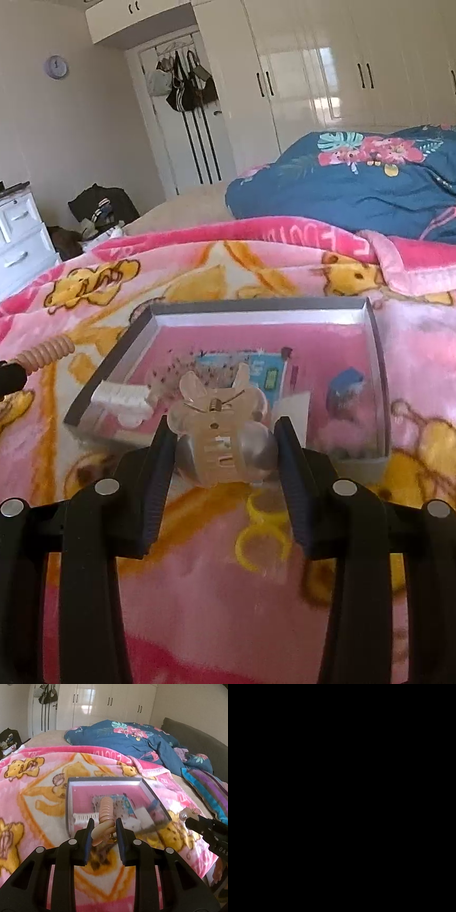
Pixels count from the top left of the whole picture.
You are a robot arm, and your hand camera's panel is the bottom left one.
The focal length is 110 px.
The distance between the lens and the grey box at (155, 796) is 0.383 m.
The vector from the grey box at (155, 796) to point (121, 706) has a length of 2.650 m.
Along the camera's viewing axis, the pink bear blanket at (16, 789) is 0.275 m out.
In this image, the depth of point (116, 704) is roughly 1.846 m.
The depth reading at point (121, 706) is 1.908 m.
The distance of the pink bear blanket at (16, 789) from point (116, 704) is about 2.709 m.
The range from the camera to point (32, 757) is 0.422 m.
